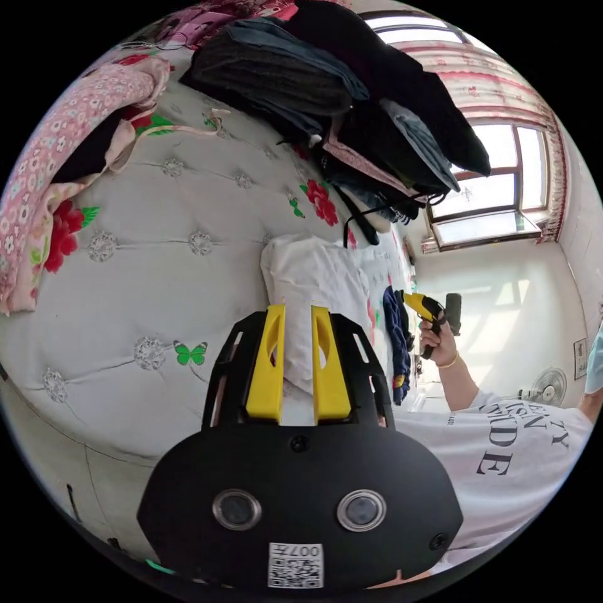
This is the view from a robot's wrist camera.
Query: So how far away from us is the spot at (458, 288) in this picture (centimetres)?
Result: 242.8 cm
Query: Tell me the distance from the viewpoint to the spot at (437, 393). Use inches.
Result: 80.9 in
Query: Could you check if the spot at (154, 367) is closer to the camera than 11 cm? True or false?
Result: false
